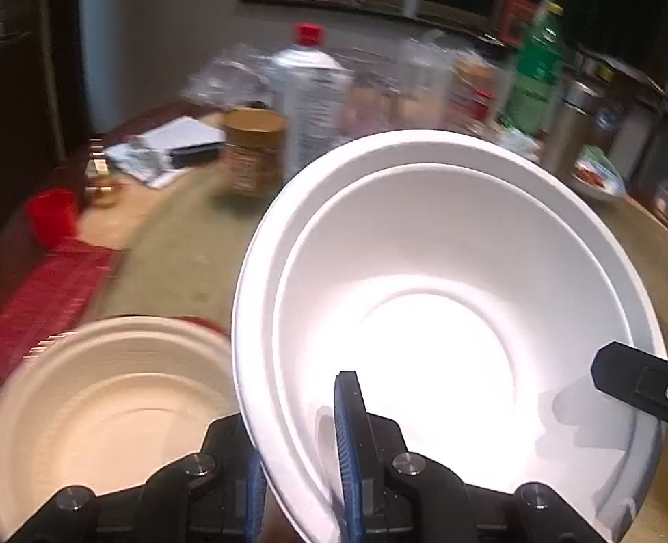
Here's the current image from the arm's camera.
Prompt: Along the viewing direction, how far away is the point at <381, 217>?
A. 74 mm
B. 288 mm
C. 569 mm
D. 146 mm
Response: D.

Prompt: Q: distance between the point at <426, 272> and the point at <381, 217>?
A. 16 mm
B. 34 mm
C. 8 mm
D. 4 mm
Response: B.

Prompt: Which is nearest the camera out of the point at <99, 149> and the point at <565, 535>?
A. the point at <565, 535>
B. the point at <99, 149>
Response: A.

